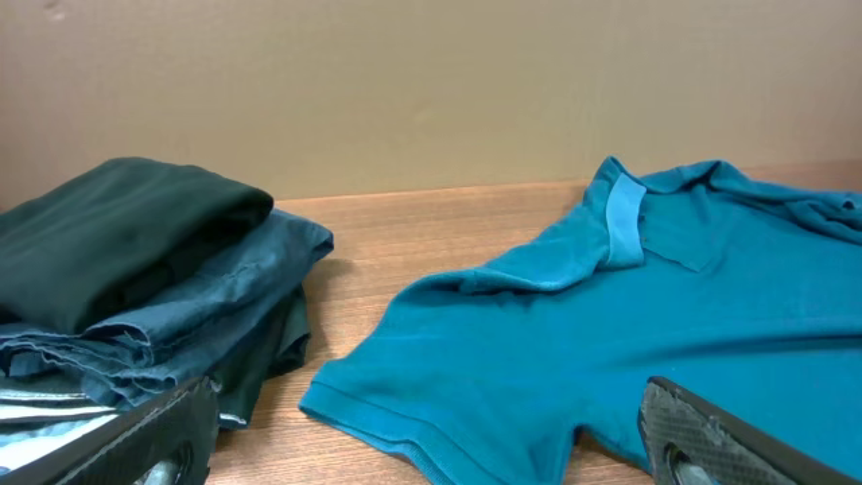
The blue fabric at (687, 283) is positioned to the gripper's right.
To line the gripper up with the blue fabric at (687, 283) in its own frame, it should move 238 mm right and 139 mm down.
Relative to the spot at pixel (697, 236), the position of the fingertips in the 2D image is lower.
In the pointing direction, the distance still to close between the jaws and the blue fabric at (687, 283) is 277 mm.
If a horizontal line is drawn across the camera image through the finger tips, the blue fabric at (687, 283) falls above it.
